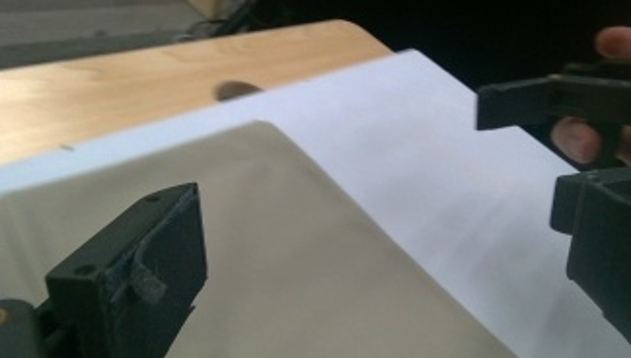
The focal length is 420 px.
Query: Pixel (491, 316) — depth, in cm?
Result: Depth: 25.7 cm.
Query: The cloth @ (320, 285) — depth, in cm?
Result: Depth: 23.4 cm.
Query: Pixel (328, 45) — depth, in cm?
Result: Depth: 48.8 cm.
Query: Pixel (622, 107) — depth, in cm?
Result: Depth: 19.9 cm.
